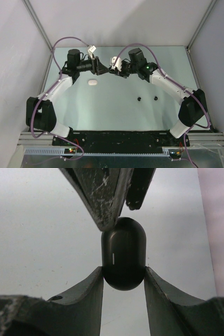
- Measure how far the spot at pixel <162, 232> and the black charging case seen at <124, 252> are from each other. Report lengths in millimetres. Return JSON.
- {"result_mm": 333}
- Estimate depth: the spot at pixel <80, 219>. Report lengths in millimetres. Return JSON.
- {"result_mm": 351}
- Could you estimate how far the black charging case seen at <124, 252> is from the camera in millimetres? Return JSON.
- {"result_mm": 123}
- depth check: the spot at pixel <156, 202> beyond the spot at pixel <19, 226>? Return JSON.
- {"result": true}
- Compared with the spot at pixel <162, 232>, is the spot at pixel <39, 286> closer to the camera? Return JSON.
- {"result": true}
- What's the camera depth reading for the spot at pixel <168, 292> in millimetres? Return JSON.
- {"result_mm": 81}
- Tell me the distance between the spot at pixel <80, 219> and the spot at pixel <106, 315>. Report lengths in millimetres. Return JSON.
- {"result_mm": 227}
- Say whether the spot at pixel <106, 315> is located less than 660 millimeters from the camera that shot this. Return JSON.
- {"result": true}
